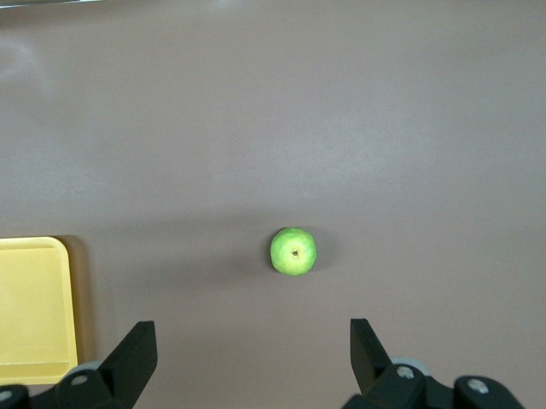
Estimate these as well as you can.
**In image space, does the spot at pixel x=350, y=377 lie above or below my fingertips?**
below

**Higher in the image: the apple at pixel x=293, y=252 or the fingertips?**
the apple at pixel x=293, y=252

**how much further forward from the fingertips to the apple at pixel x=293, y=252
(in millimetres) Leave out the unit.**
348

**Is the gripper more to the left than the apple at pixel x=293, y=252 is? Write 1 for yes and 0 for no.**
1

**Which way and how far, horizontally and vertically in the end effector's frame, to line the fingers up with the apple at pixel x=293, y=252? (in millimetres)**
43 right, then 54 down

